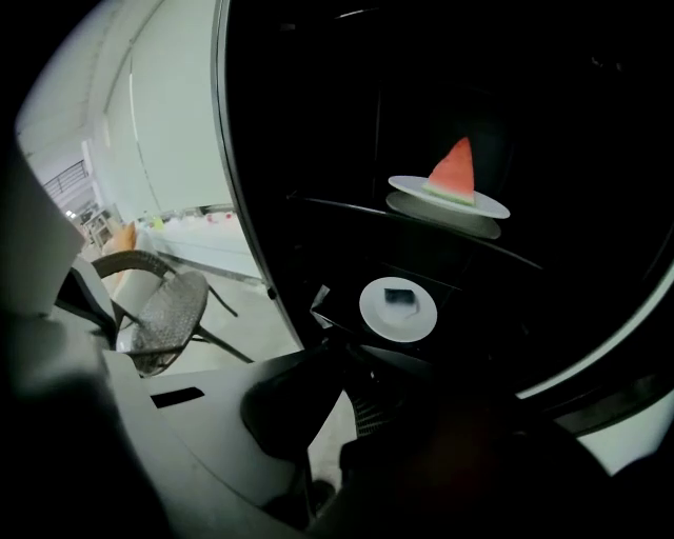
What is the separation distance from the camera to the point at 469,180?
118 mm

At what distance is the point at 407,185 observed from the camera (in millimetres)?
151

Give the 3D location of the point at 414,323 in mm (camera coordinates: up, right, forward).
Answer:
(-97, 122, 259)

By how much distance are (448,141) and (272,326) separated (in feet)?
3.062

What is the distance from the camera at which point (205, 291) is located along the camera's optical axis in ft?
1.360

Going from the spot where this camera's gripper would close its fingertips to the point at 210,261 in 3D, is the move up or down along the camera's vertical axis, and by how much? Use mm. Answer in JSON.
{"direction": "up", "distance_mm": 104}

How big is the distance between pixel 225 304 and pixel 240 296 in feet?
0.399

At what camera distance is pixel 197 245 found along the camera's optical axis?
2.907 feet

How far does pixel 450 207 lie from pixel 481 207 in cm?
3.7

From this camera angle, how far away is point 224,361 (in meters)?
0.612

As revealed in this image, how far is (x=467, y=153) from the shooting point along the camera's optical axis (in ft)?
0.369

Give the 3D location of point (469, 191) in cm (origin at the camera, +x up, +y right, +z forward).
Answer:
(7.4, 11.8, 12.0)

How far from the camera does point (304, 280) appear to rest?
0.253m

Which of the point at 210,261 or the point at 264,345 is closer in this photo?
the point at 264,345

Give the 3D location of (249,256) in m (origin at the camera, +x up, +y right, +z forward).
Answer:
(0.067, -0.519, 0.790)

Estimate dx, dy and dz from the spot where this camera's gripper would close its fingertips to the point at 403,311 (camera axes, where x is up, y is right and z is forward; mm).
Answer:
(-24, 114, 168)

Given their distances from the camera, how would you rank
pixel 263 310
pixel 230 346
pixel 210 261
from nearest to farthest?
pixel 230 346 < pixel 263 310 < pixel 210 261

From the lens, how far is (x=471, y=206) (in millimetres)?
121

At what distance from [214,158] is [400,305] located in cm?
109.9

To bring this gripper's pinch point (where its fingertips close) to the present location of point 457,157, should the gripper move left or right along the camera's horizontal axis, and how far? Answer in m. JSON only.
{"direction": "right", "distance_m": 0.118}

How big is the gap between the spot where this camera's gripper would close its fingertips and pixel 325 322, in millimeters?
231

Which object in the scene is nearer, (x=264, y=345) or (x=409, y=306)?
(x=409, y=306)

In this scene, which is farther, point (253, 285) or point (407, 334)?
point (253, 285)

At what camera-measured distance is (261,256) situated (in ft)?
0.587

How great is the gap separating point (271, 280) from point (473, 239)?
224mm

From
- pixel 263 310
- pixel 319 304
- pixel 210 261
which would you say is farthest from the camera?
pixel 210 261

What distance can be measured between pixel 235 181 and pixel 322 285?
8.72 inches
